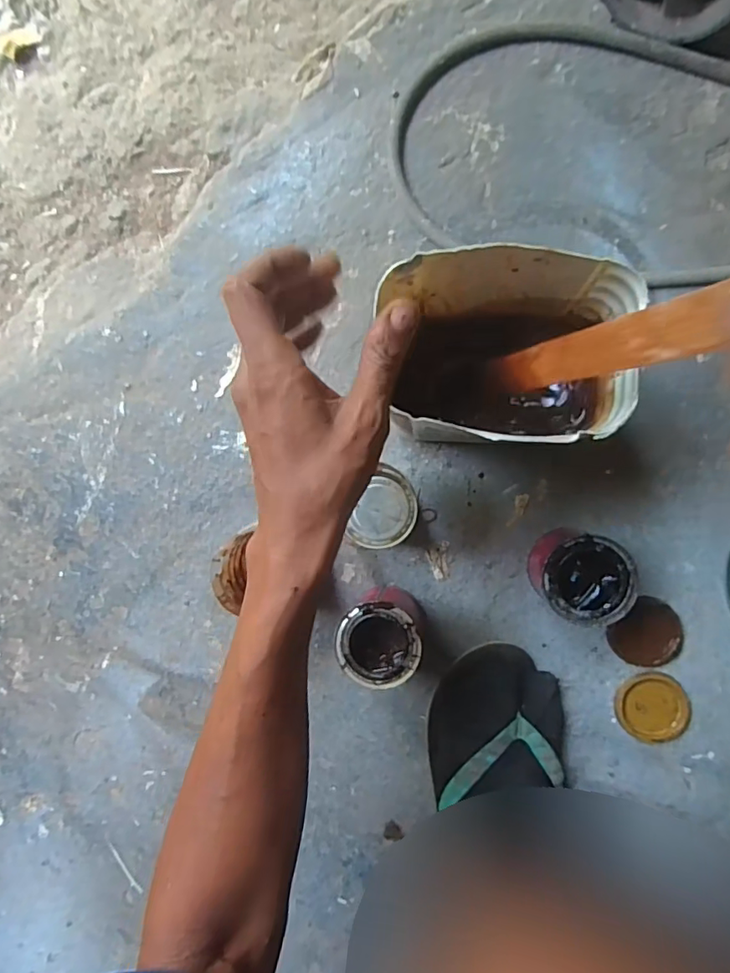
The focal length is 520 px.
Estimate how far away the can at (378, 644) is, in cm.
47.5
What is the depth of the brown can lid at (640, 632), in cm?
47.7
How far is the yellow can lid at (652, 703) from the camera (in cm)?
47.9
